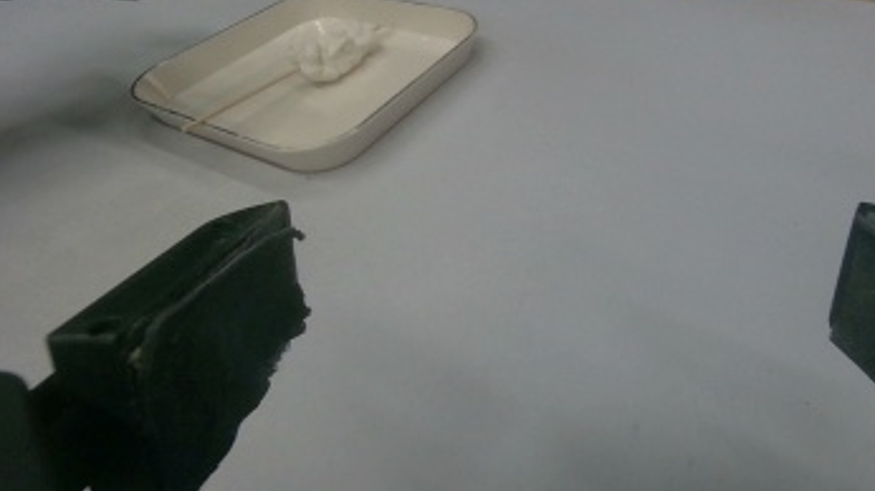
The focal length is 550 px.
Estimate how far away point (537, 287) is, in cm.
19.2
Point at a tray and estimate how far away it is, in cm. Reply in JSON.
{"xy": [304, 122], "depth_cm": 28.0}
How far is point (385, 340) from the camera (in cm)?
18.0
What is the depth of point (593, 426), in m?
0.154
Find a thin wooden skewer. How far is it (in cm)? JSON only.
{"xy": [233, 102], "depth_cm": 29.7}
